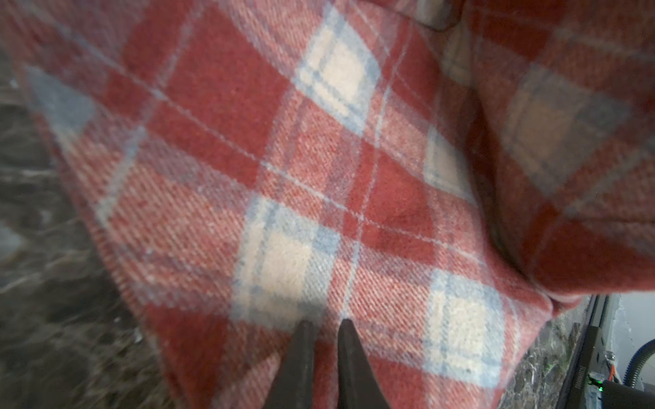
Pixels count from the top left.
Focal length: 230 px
Depth estimate for the spot at pixel column 248, row 371, please.
0.075 meters
I need to know which of the spot at pixel column 170, row 282 and the spot at pixel column 571, row 359 is farther from the camera.
the spot at pixel column 571, row 359
From the camera's point of view, which is nearer: the spot at pixel column 566, row 140 or the spot at pixel column 233, row 39?
the spot at pixel column 233, row 39
Tell me how far it is between the spot at pixel column 286, row 119 and the spot at pixel column 233, row 39.
0.031 meters
I'd like to know the distance between the spot at pixel column 170, row 282 and the spot at pixel column 566, row 140.
0.180 meters
Give me the depth of the spot at pixel column 296, row 226.
0.092 meters
